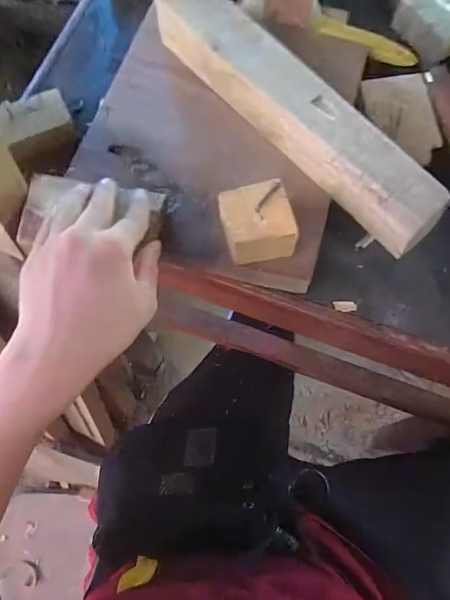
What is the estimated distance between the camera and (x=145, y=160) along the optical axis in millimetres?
402

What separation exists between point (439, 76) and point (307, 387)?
2.445 ft

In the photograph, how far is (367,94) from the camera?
1.393ft

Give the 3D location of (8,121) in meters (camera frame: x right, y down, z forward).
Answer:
(-0.201, -0.163, 0.426)

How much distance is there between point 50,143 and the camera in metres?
0.432

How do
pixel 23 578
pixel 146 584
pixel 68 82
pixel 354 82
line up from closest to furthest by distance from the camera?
pixel 146 584 → pixel 354 82 → pixel 68 82 → pixel 23 578

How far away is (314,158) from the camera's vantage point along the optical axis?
1.186 ft

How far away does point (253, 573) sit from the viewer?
1.077ft

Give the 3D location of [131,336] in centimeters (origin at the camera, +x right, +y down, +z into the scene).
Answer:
(-6.5, 2.7, 30.0)

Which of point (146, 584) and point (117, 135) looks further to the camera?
point (117, 135)

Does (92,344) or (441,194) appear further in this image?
(441,194)

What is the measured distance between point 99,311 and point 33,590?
0.893 metres

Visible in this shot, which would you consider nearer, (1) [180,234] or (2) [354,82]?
(1) [180,234]

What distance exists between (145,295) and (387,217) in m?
0.197

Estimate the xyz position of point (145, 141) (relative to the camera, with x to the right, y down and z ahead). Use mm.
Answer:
(-72, -140, 409)

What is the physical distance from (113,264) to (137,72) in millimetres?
238

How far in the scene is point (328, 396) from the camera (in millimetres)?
1024

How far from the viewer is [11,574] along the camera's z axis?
2.833 feet

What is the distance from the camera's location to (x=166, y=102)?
421 mm

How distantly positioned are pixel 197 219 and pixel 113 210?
0.080m

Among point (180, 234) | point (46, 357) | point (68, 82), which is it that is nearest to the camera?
point (46, 357)

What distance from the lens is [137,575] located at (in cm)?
32.1

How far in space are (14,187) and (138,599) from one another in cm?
32.3
